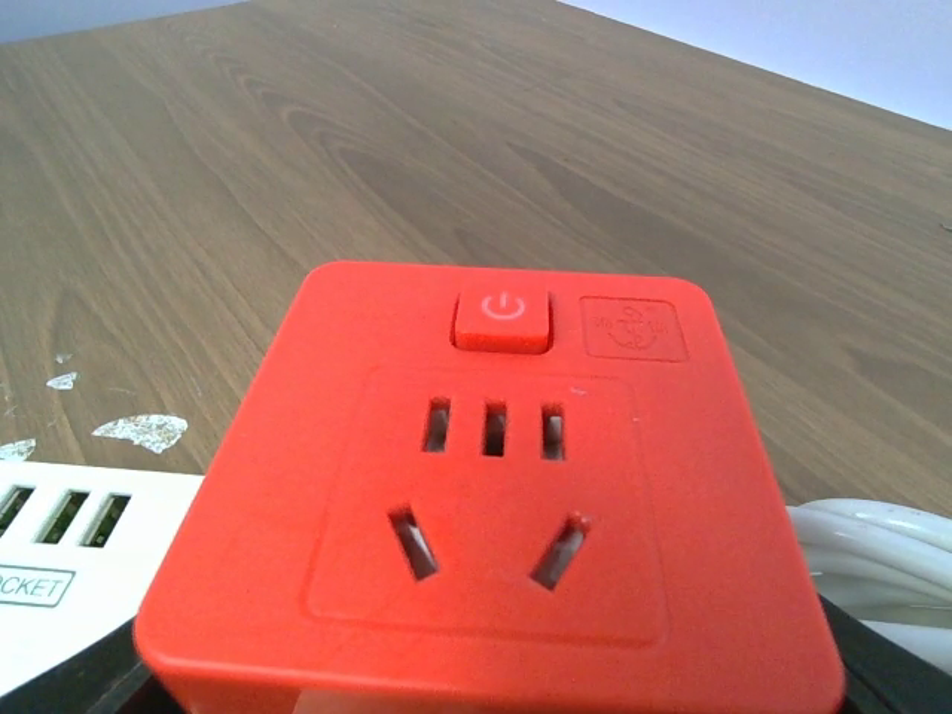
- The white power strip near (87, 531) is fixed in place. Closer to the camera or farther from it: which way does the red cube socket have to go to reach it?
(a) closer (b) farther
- (b)
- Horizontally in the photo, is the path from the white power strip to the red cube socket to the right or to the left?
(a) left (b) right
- (b)
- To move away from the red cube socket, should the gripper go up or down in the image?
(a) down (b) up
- (a)
